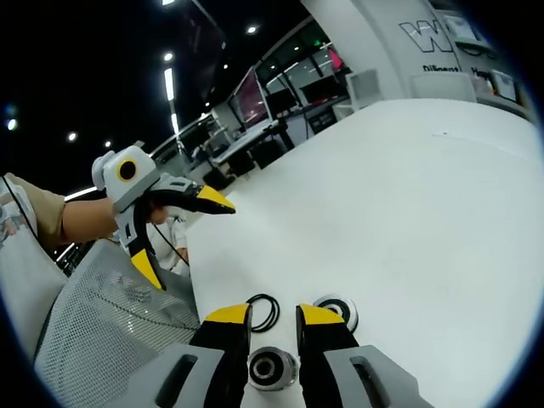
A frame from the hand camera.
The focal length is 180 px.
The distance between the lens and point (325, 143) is 51.0 cm.
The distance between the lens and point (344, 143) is 43.9 cm.
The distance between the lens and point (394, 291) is 12.1 cm.
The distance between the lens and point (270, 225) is 29.8 cm.
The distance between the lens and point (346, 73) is 153.9 cm.
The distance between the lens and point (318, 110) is 172.9 cm.
